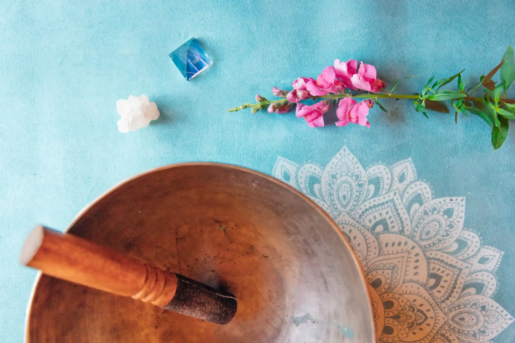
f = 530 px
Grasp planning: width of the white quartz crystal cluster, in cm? 4.1 cm.
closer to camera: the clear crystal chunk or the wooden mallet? The wooden mallet.
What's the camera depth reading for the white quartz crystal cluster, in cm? 49.2 cm.
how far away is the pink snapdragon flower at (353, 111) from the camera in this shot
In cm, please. 48.2 cm.
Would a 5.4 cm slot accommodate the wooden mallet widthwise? Yes.
